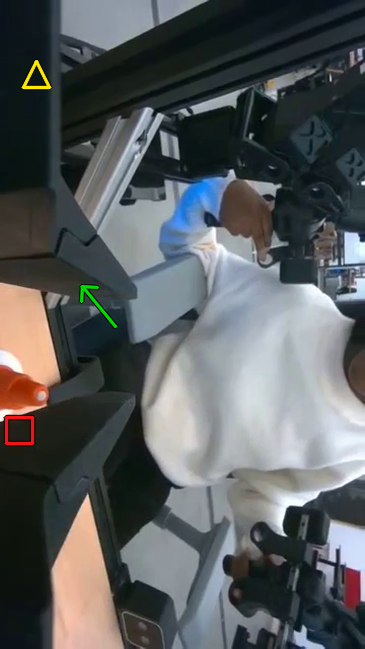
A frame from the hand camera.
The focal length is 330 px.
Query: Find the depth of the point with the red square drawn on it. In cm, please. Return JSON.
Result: {"estimate_cm": 7.9}
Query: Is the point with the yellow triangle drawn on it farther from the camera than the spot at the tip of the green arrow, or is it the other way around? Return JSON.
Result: {"estimate": "spot at the tip of the green arrow"}
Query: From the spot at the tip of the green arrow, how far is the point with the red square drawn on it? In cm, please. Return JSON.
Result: {"estimate_cm": 3.8}
